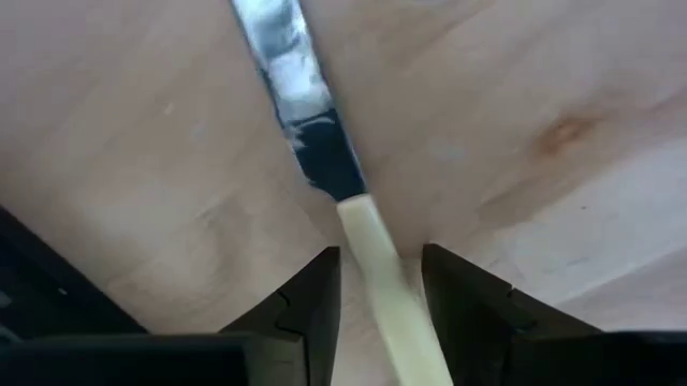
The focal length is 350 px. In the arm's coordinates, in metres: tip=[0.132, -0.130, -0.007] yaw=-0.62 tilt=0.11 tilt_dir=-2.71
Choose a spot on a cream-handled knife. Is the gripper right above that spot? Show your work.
Cream-handled knife: pixel (365, 232)
Spot straight below the gripper: (378, 245)
Offset right in the image ≈ -0.004 m
Offset up in the image ≈ 0.004 m
Image right, in the arm's axes = (cos(yaw), sin(yaw)) = (cos(-0.62), sin(-0.62)) = (0.814, -0.581)
Image up, in the arm's axes = (-sin(yaw), cos(yaw)) = (0.581, 0.814)
Move = offset right * image right + offset up * image up = -0.004 * (0.814, -0.581) + 0.004 * (0.581, 0.814) = (-0.001, 0.006) m
New position = tip + move = (0.132, -0.130) + (-0.001, 0.006) = (0.131, -0.124) m
Distance to move = sqrt((-0.001)^2 + 0.006^2) = 0.006 m
Lined up (within 0.02 m)? 0.006 < 0.02, so yes
